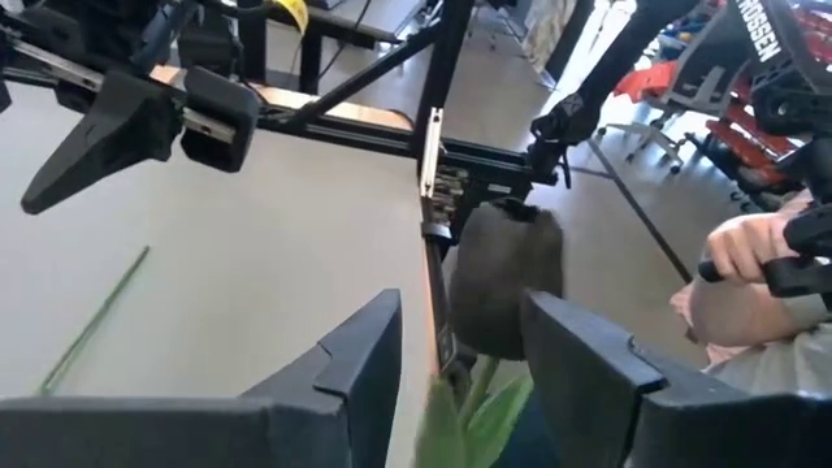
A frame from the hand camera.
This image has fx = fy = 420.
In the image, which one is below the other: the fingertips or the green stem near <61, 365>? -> the green stem near <61, 365>
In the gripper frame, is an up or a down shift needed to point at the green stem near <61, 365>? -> down
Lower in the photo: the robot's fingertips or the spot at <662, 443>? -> the spot at <662, 443>
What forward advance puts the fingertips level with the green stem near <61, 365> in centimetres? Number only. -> 20.3
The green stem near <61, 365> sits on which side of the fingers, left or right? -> left
